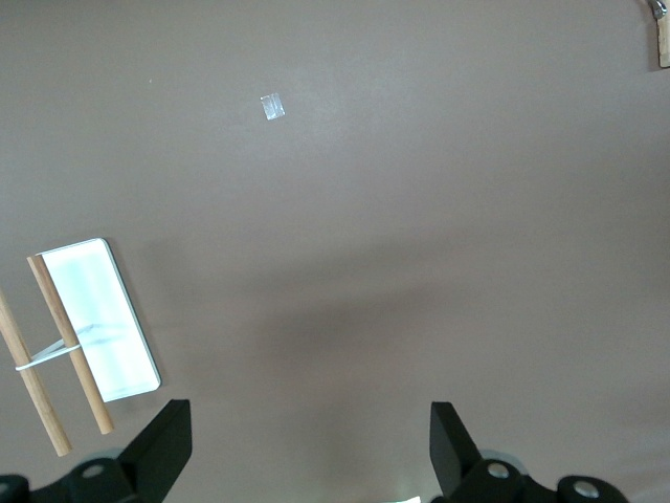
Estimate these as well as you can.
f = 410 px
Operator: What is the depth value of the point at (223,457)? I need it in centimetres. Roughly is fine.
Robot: Approx. 66 centimetres
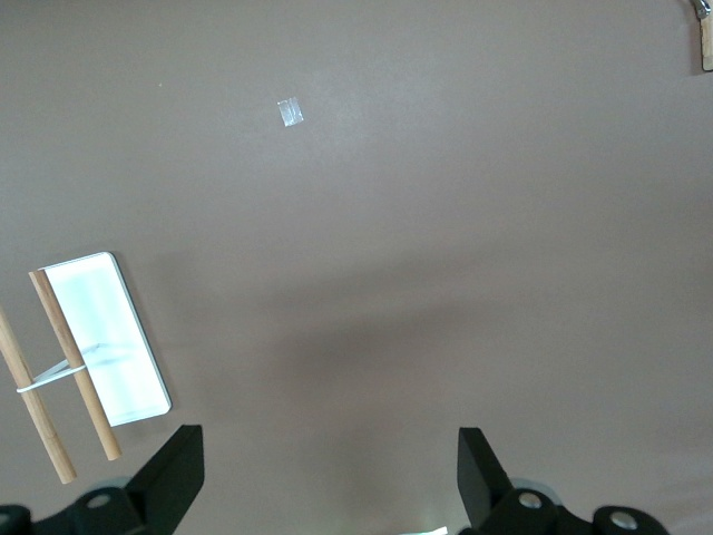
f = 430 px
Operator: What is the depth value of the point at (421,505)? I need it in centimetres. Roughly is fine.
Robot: Approx. 67 centimetres
